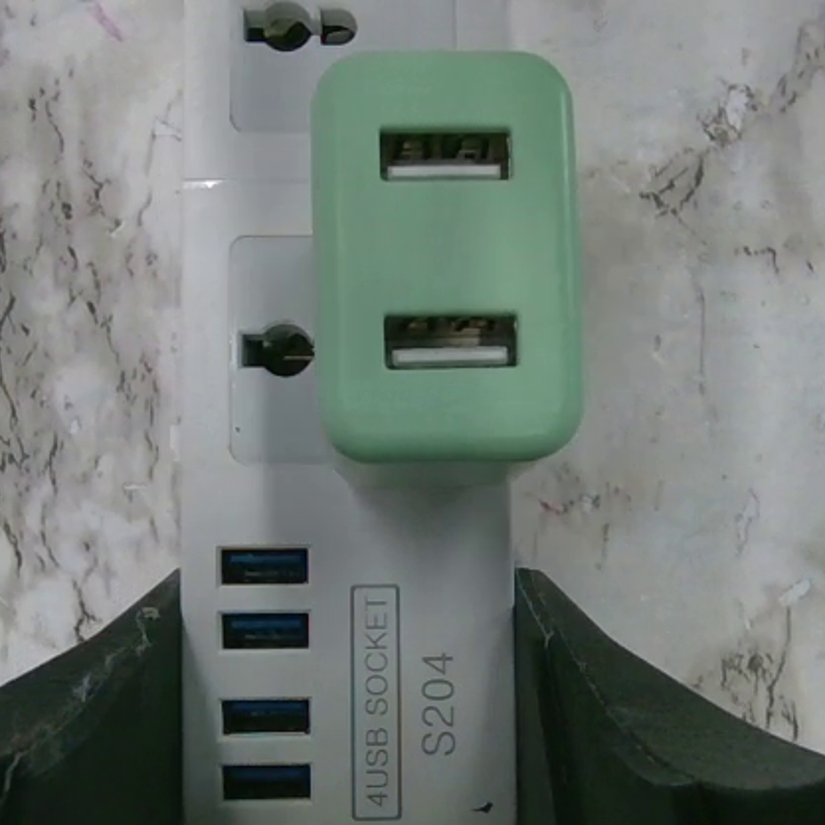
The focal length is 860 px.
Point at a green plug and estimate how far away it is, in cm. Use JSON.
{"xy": [446, 139], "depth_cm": 8.3}
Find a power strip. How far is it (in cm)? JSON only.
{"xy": [345, 568], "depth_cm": 12.4}
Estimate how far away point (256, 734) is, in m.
0.12
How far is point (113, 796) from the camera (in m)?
0.09
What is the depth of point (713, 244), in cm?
15.7
